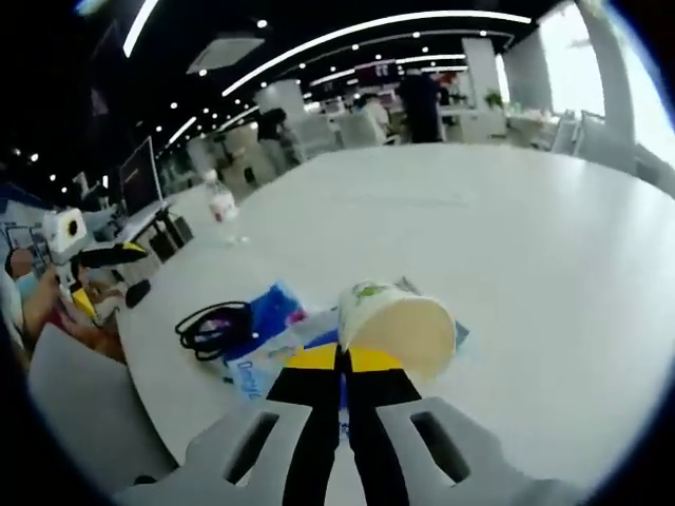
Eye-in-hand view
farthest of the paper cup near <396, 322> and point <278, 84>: point <278, 84>
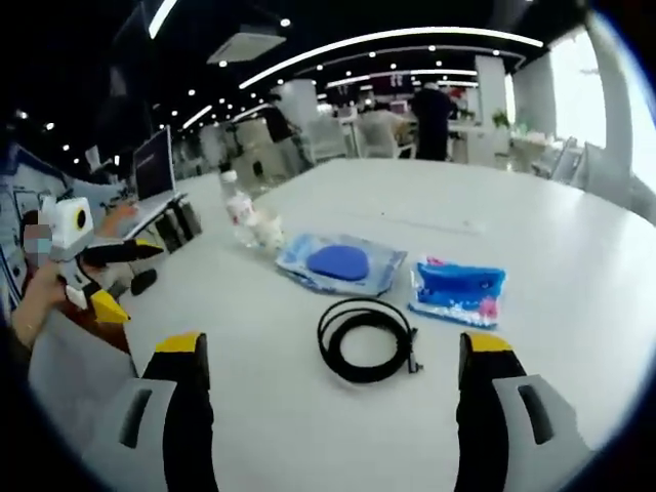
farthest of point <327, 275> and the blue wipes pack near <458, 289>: point <327, 275>
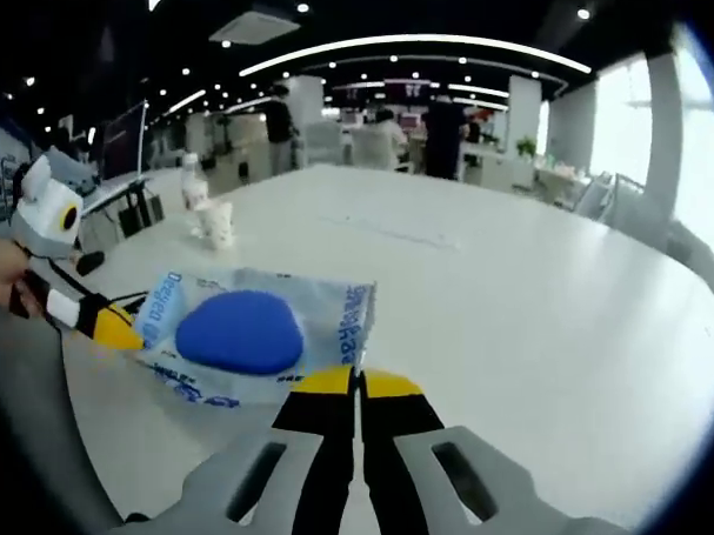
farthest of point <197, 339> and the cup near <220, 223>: the cup near <220, 223>
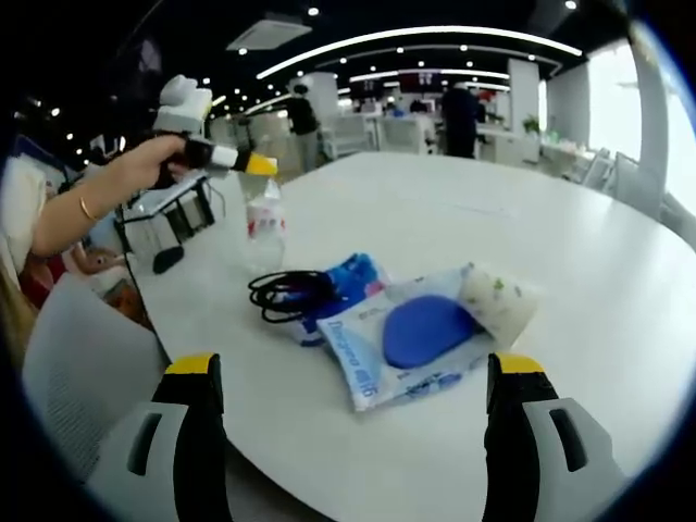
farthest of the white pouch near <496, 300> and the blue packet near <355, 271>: the blue packet
